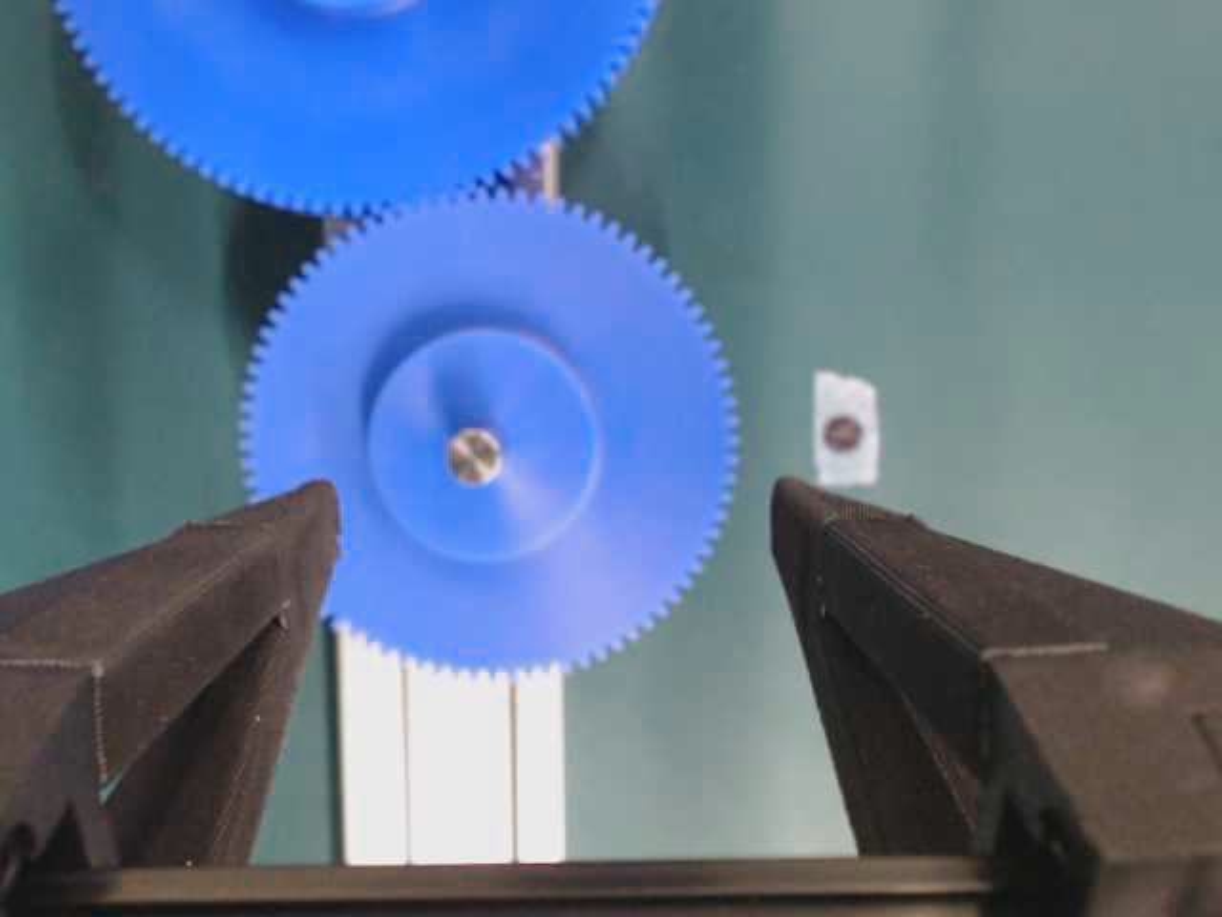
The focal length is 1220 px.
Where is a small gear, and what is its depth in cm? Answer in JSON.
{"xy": [489, 438], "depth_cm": 25.7}
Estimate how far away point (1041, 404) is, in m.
0.331
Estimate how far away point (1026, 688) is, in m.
0.091
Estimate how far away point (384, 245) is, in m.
0.278
